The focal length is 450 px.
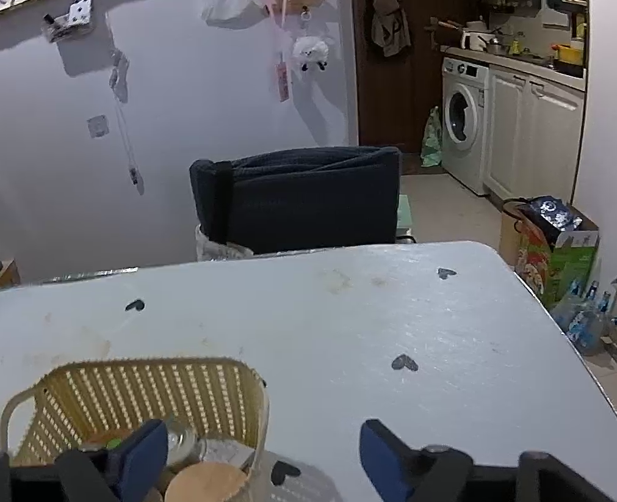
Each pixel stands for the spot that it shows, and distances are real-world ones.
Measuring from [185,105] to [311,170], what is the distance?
1.727 ft

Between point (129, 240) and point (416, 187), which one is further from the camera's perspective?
point (416, 187)

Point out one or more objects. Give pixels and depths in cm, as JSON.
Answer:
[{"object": "basket", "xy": [135, 398], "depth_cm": 35.5}]

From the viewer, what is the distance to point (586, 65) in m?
1.531

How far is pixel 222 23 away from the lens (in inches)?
40.60

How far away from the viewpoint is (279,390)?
43.6 cm

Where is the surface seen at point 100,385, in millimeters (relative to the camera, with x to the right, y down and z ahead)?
(-178, 112, 348)

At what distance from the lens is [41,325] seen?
1.797 feet

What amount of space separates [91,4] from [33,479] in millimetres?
1214

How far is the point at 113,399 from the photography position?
354mm

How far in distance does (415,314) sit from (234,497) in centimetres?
35.1

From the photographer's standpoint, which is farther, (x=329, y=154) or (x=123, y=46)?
(x=123, y=46)

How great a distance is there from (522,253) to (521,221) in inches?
5.59

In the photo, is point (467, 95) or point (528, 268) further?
point (467, 95)

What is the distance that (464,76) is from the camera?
103.12 inches

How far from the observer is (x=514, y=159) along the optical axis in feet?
7.358

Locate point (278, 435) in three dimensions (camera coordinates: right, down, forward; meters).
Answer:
(-0.026, 0.165, 0.386)

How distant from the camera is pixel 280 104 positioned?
1.154 m
